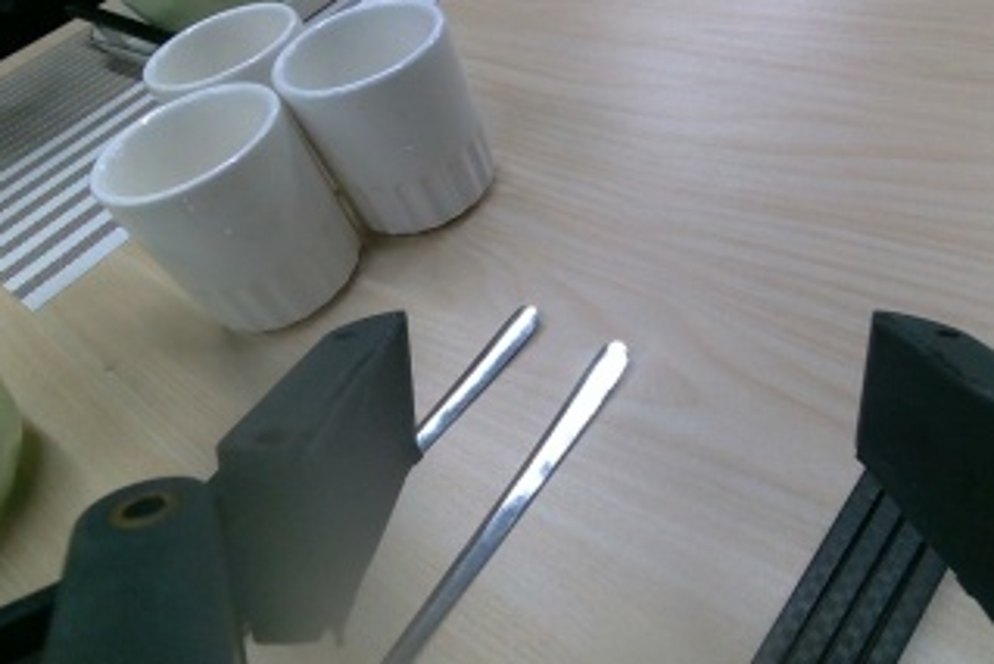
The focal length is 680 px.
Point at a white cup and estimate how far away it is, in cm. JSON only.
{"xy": [372, 85], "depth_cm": 21.5}
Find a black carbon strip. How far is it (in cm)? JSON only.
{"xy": [842, 631], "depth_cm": 14.6}
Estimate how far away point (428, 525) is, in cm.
18.5
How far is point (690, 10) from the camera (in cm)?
33.7
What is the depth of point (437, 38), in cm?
22.6
